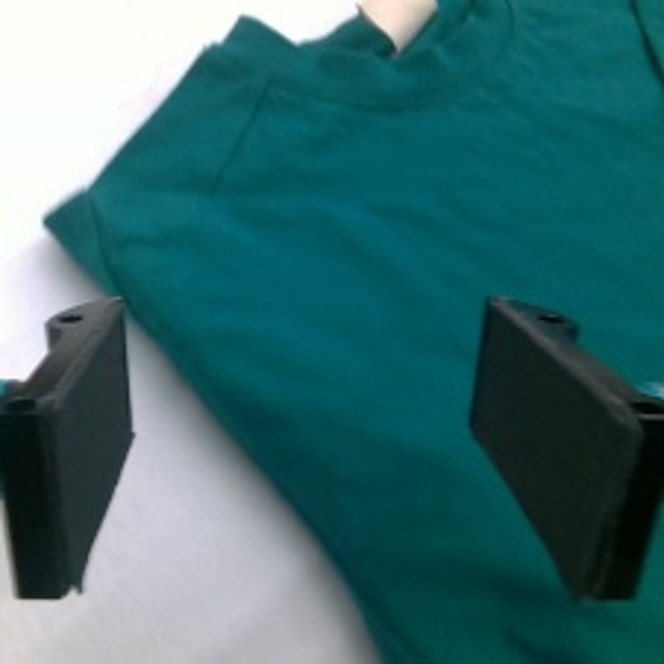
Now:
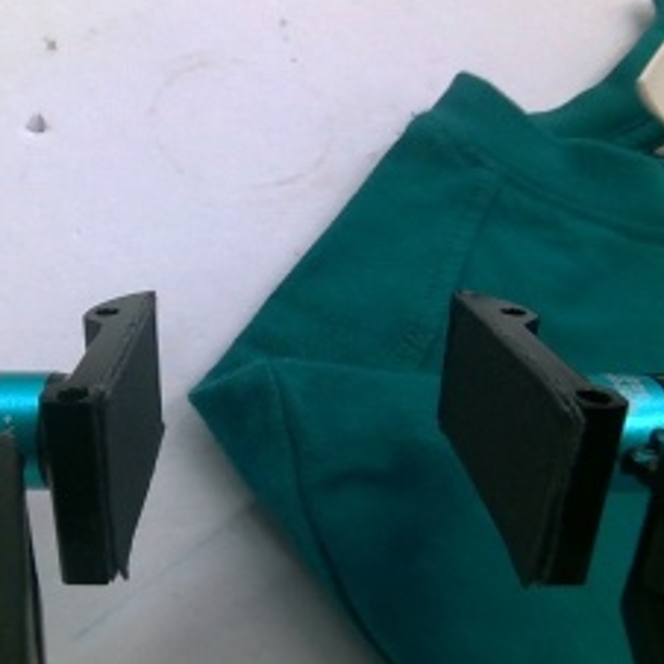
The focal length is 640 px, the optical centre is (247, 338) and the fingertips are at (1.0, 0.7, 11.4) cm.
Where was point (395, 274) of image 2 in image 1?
[188, 148]
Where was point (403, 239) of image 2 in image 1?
[196, 128]
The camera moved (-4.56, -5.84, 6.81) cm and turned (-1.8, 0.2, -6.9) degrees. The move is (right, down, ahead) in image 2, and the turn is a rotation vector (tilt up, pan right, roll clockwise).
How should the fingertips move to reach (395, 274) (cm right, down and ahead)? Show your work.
In image 1: (188, 148)
Lens distortion: small
With the camera's turn undone = (188, 148) rotated by (1.8, -0.2, 6.9) degrees = (210, 120)
Parallax in x = 210 - 395 = -185 px
Pixels from centre = 210 - 247 = -37 px
Depth = (focal length * move right - pixels from centre * move ahead) / parallax = (640 * (-4.56) - (-37) * 6.81) / (-185) = (-2918.4 - (-251.97)) / (-185) = -2666.43 / (-185) = 14.4 cm
Right of the camera = (x - centre x) * depth / focal length = (395 - 247) * 14.4 / 640 = 3.3 cm
Down from the camera = (y - centre y) * depth / focal length = (274 - 338) * 14.4 / 640 = -1.4 cm
From the fingertips = (right, down, depth) - fingertips = (3.3, -1.4, 14.4) - (1.0, 0.7, 11.4) = (2.3, -2.1, 3.0) cm
Between the fingers? no
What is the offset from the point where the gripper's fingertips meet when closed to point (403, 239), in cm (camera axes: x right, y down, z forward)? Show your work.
In image 1: (196, 128)
Lens distortion: small
With the camera's turn undone = (196, 128) rotated by (1.8, -0.2, 6.9) degrees = (220, 101)
Parallax in x = 220 - 403 = -183 px
Pixels from centre = 220 - 247 = -27 px
Depth = (focal length * move right - pixels from centre * move ahead) / parallax = (640 * (-4.56) - (-27) * 6.81) / (-183) = (-2918.4 - (-183.87)) / (-183) = -2734.53 / (-183) = 14.9 cm
Right of the camera = (x - centre x) * depth / focal length = (403 - 247) * 14.9 / 640 = 3.6 cm
Down from the camera = (y - centre y) * depth / focal length = (239 - 338) * 14.9 / 640 = -2.3 cm
From the fingertips = (right, down, depth) - fingertips = (3.6, -2.3, 14.9) - (1.0, 0.7, 11.4) = (2.6, -3.0, 3.5) cm
Between the fingers? no
